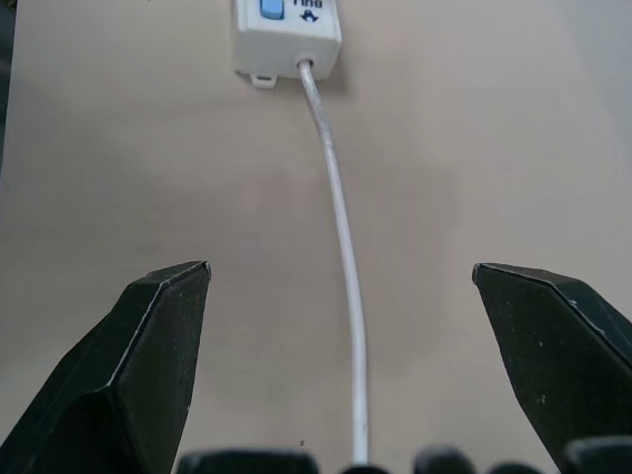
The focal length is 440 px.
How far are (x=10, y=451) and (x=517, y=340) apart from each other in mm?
84

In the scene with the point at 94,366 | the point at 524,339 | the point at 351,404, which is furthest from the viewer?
the point at 351,404

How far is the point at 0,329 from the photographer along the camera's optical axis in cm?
19.1

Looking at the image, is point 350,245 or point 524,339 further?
point 350,245

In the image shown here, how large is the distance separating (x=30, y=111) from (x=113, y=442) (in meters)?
0.233

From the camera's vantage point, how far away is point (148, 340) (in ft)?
0.219

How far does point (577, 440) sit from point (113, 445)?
7.0cm

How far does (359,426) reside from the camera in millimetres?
201

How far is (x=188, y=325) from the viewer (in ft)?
0.288

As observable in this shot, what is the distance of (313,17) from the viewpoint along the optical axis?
9.59 inches

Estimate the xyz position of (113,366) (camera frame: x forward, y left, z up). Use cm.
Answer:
(6.0, 2.8, -1.8)

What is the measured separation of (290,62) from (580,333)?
22.4 cm

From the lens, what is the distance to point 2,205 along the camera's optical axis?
0.210 m

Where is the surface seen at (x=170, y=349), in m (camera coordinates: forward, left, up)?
(0.076, 0.025, -0.019)

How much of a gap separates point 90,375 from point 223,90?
0.770ft

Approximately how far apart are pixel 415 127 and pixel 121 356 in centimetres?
26.1

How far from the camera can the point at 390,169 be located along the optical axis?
0.270 meters

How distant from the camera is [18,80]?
235 millimetres

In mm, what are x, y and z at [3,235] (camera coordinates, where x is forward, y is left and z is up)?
(206, 150, 1)

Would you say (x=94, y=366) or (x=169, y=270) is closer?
(x=94, y=366)

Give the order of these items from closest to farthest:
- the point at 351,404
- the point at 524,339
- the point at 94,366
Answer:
the point at 94,366 → the point at 524,339 → the point at 351,404

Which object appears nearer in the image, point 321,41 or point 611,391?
point 611,391

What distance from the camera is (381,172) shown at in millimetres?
267
